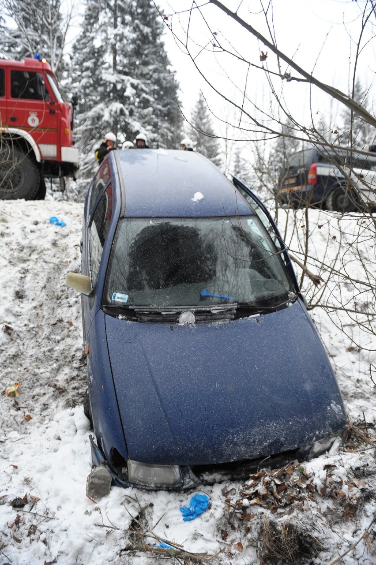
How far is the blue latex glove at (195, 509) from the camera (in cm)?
238.9
